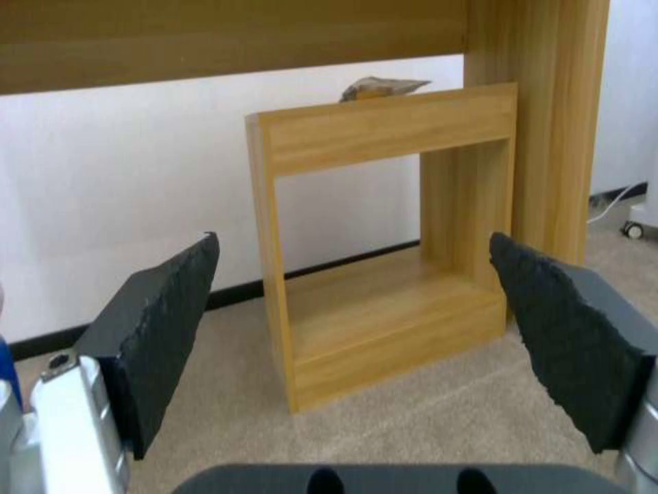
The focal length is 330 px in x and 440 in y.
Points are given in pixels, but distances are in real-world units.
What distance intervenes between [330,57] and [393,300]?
497 mm

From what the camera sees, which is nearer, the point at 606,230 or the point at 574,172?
the point at 574,172

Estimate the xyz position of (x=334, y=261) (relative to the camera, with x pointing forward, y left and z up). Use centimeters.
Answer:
(127.3, -2.0, -4.5)

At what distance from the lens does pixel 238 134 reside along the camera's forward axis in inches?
43.26

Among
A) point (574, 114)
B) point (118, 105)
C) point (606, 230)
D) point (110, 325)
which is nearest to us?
point (110, 325)

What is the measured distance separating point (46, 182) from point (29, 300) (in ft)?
0.93

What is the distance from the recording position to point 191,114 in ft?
3.42

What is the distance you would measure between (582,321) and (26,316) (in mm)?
1372

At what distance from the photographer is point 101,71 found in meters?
0.68

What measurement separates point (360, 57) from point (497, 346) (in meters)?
0.67

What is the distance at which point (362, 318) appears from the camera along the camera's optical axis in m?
0.84

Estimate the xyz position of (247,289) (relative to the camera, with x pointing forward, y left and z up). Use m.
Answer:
(1.214, 0.297, -0.118)

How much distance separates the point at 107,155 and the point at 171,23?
463 millimetres

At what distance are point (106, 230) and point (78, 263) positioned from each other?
11.5cm

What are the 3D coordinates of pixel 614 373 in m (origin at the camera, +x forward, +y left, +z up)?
(0.076, -0.066, -0.022)

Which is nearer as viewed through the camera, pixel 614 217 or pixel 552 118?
pixel 552 118

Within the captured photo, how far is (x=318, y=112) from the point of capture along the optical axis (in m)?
0.63

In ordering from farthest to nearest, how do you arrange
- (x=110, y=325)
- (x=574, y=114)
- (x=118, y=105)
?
(x=118, y=105)
(x=574, y=114)
(x=110, y=325)

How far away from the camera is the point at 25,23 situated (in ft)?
2.06

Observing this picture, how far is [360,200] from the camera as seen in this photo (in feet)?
4.12

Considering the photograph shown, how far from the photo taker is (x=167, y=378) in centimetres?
8.7

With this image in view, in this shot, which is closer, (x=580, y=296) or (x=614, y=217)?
(x=580, y=296)

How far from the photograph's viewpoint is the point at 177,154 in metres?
1.05
